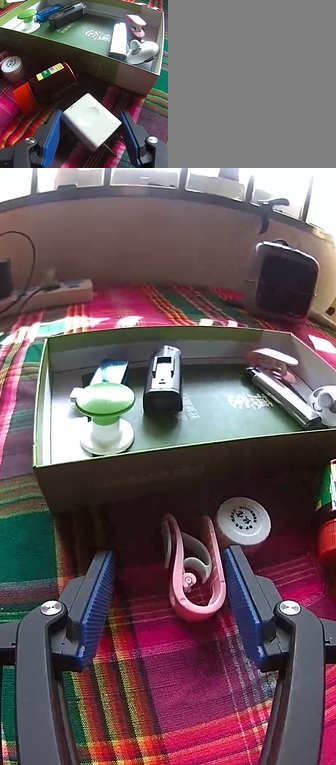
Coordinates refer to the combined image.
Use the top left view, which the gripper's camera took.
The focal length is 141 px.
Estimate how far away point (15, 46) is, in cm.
18.4
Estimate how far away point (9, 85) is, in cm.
15.0
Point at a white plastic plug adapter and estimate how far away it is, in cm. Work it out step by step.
Location: (90, 122)
Opposite edges: (75, 135), (104, 106)
Span in pixels = √((104 − 75)² + (135 − 106)²) = 41 px
Physical span ≈ 3.2 cm
Depth = focal length × physical span ÷ span in pixels = 141 × 3.2 ÷ 41 = 11.0 cm
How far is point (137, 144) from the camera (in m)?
0.074
